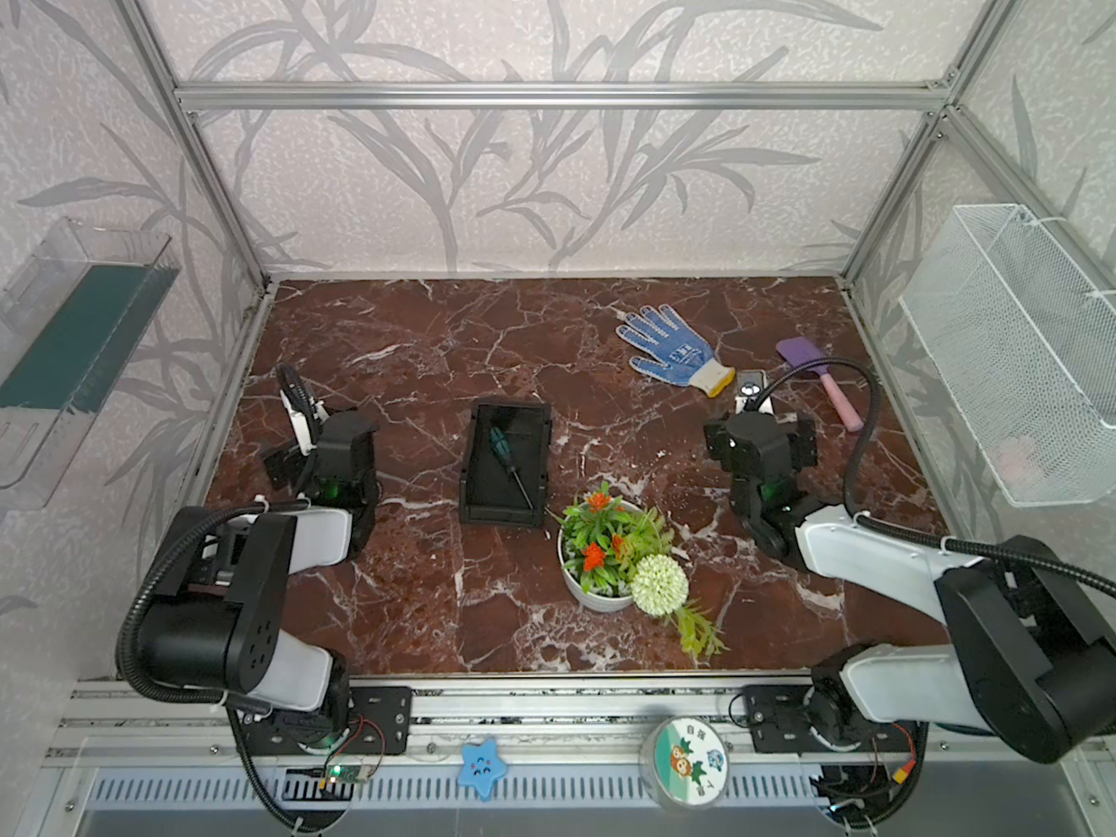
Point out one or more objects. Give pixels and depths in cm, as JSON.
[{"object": "green handled screwdriver", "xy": [497, 439], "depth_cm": 97.8}, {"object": "black plastic bin", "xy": [505, 476], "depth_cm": 96.0}, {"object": "potted artificial flower plant", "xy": [618, 552], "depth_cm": 70.0}, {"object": "blue dotted work glove", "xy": [680, 358], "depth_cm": 110.7}]
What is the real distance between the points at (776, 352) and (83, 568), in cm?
110.1
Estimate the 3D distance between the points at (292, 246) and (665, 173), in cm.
72.5
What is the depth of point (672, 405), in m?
1.049
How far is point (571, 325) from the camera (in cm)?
116.2
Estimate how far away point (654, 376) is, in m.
1.086
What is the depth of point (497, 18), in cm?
89.6
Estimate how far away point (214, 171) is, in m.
1.054
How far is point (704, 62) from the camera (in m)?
0.951
